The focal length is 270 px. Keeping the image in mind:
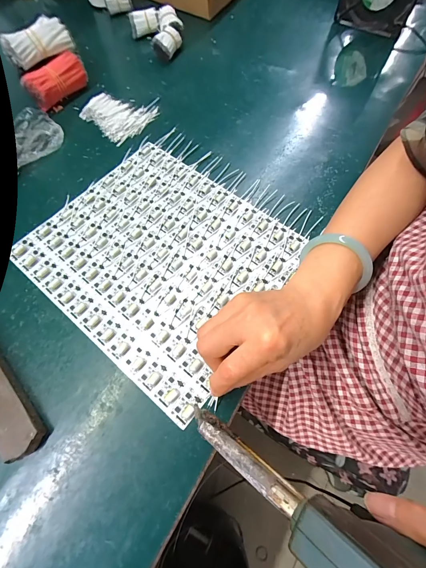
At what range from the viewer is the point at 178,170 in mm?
383

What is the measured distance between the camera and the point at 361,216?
0.904ft

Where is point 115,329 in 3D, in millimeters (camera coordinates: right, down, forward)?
(-103, 48, 290)

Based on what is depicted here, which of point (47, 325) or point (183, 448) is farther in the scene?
point (47, 325)

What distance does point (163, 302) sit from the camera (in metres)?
0.299

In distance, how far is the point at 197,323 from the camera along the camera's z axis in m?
0.289

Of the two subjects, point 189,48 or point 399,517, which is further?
point 189,48

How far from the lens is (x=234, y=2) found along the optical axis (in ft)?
1.832

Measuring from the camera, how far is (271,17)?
552 millimetres

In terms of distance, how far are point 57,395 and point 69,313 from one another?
83 millimetres

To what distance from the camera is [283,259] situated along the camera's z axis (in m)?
0.320

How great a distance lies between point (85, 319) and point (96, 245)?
0.304 feet

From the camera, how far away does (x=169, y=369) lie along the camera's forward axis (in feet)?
0.894

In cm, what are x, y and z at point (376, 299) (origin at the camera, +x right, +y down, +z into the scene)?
(18.7, 1.7, 31.4)

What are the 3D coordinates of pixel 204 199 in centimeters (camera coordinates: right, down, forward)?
(-1.1, -11.0, 35.9)

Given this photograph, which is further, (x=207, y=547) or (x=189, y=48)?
(x=207, y=547)

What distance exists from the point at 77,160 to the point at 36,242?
14.8 centimetres

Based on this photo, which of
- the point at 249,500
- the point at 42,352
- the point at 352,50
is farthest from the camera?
the point at 249,500

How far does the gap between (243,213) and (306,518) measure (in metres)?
0.294

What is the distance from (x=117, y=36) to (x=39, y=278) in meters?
0.605

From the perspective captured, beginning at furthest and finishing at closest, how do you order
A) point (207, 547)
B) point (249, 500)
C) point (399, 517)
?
point (249, 500) → point (207, 547) → point (399, 517)

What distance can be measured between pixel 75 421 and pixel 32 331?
10.8 cm

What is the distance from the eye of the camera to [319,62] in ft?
1.582
